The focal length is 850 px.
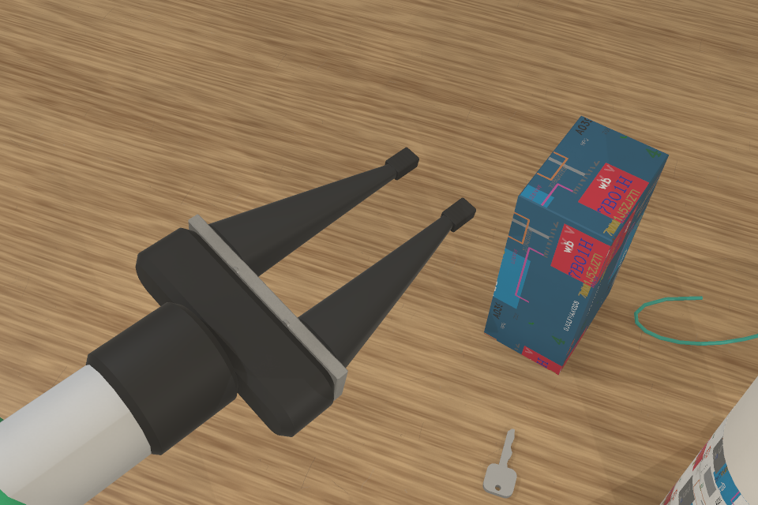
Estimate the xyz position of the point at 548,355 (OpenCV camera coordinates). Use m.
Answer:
(0.122, 0.074, 0.614)

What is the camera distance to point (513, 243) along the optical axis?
55.5 centimetres

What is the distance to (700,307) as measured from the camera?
2.192 ft

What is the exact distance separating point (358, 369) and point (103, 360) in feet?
1.006

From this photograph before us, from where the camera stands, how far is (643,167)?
1.779 ft

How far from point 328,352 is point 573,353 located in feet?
1.070

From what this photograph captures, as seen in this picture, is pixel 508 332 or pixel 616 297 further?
pixel 616 297

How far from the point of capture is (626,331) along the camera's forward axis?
0.650 metres

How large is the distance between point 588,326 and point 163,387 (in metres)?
0.402

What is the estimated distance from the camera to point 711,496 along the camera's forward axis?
433 mm

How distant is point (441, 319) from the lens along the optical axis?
0.650 metres

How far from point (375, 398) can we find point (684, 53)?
514 millimetres

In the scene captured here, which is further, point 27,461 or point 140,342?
point 140,342

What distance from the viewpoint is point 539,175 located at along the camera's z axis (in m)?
0.534

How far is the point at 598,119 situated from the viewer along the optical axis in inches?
31.52

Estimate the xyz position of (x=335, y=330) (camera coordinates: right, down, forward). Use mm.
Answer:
(-18, 33, 362)

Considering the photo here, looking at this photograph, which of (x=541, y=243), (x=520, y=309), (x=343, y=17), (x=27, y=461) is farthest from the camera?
(x=343, y=17)
